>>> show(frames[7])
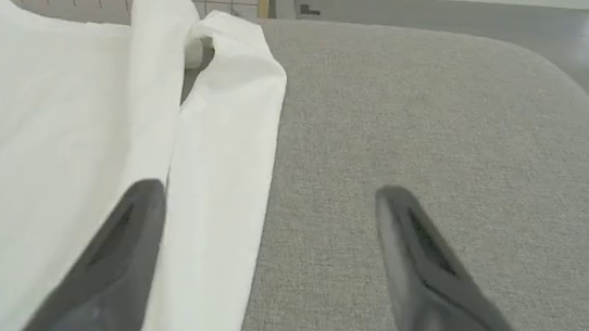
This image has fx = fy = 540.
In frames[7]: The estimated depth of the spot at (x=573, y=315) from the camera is 11.2 in.
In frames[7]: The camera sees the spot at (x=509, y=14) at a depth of 52.6 in.
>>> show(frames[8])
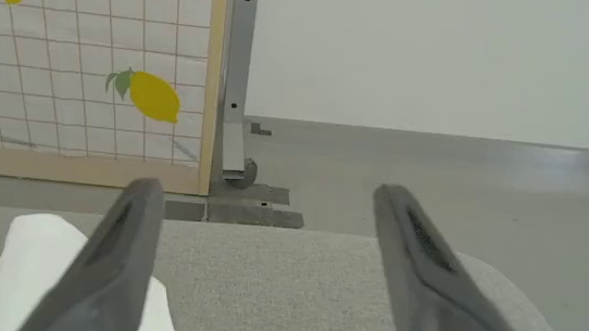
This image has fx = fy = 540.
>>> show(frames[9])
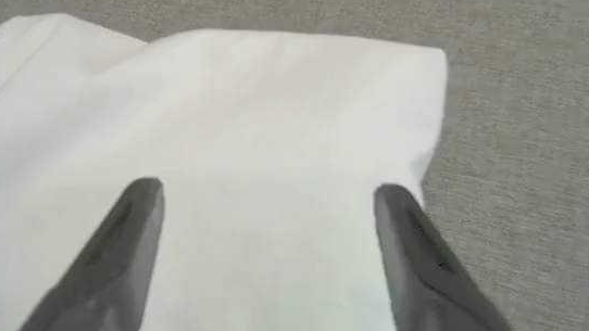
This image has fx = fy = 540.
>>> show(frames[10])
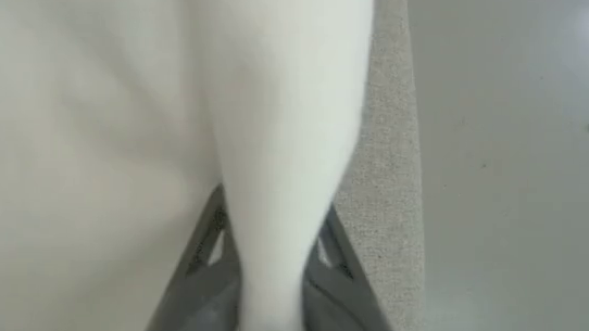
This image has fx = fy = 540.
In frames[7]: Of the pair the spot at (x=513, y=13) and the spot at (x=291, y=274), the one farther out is the spot at (x=513, y=13).
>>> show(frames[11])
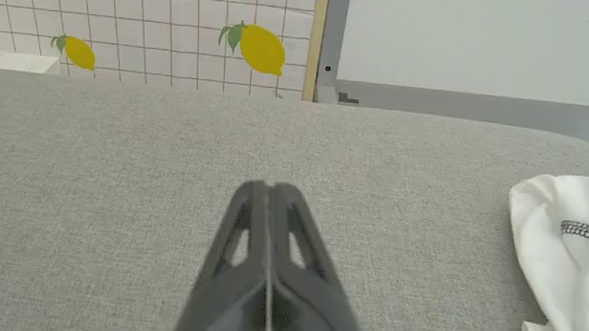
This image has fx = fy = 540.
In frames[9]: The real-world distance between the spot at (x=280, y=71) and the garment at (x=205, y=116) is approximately 1.1 in.
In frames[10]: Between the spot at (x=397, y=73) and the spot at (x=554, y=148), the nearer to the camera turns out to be the spot at (x=397, y=73).
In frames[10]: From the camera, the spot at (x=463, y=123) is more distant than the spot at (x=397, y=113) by 19.6 in.
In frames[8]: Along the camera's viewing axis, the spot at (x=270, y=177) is 42.6 in out.
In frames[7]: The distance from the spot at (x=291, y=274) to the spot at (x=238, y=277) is 1.1 in.
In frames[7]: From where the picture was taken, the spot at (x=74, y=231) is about 10.7 in away.
